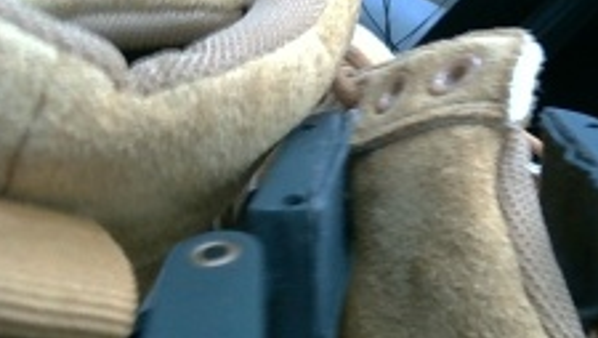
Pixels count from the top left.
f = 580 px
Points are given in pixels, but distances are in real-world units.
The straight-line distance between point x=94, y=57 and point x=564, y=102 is 139 centimeters.
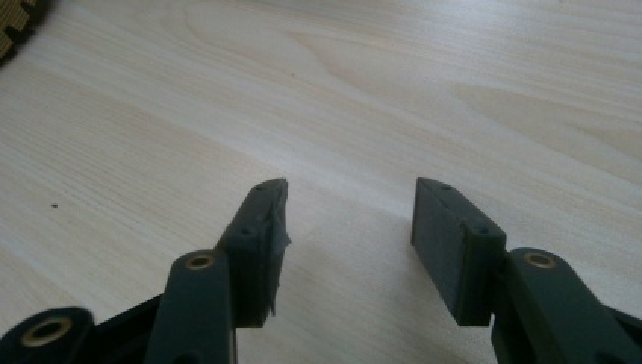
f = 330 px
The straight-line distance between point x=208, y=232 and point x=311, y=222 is 4 centimeters.
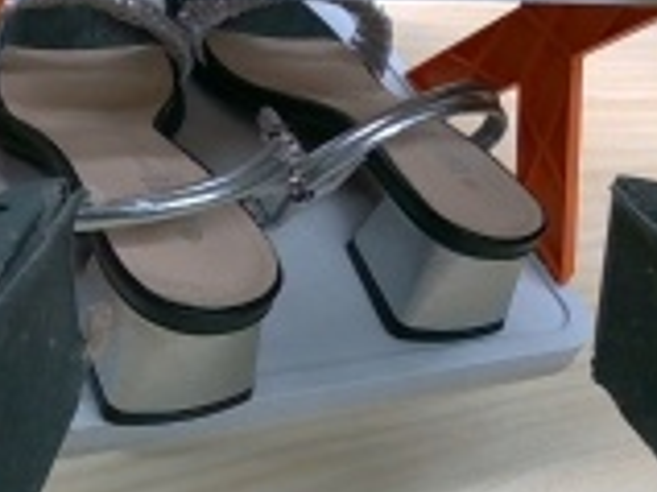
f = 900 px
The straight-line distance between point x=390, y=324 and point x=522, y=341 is 6 centimeters.
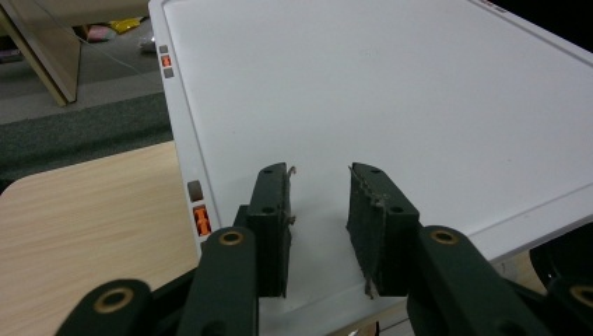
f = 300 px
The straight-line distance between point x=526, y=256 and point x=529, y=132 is 21 centimeters.
